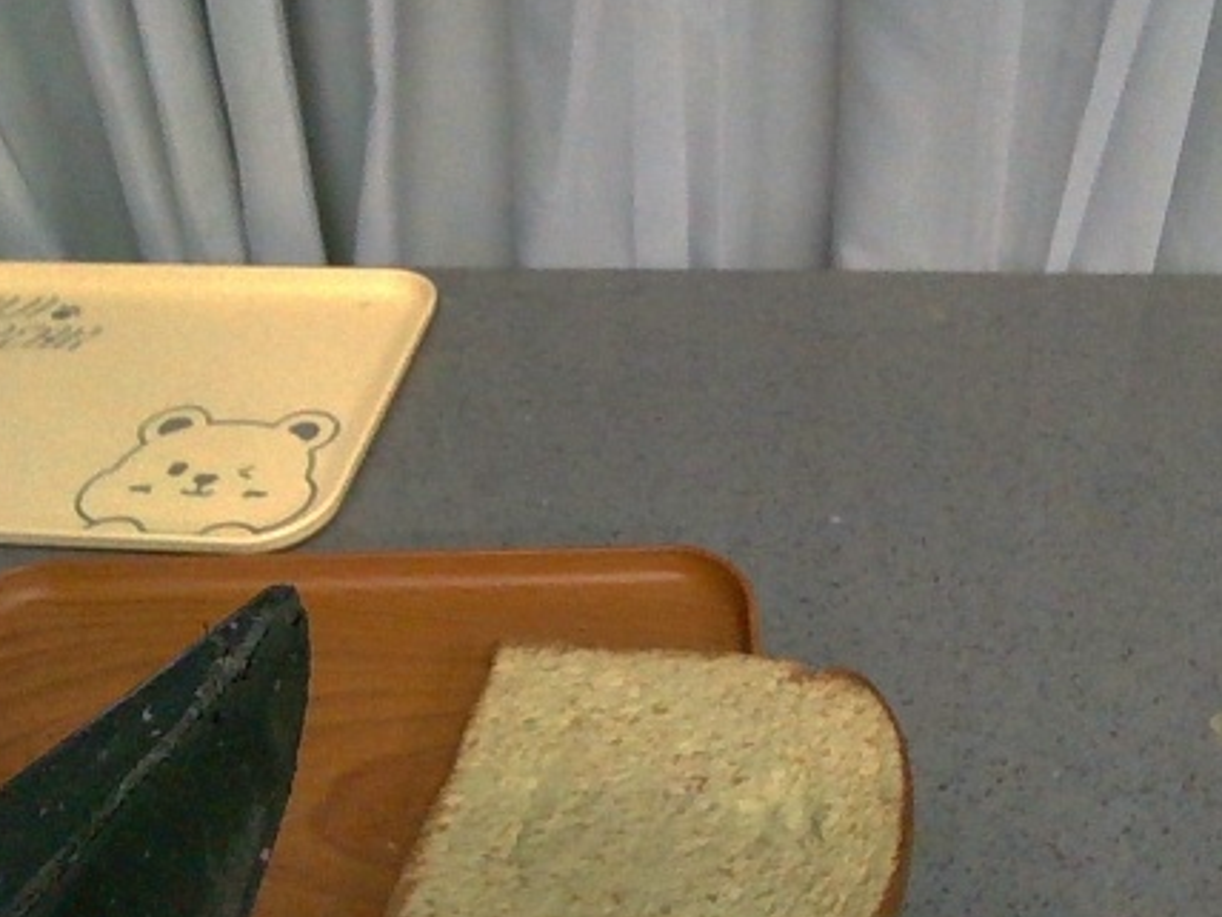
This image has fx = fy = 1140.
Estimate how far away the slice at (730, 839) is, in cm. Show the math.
Actual span ≈ 14.1 cm
Edge pixels: (436, 804), (906, 860)
Span in the image = √((906 - 436)² + (860 - 804)²) = 473 px
Depth = focal length · actual span / span in the image = 1140 · 14.1 / 473 = 34.0 cm
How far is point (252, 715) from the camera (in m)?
0.087
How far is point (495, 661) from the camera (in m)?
0.392
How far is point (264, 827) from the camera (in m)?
0.091
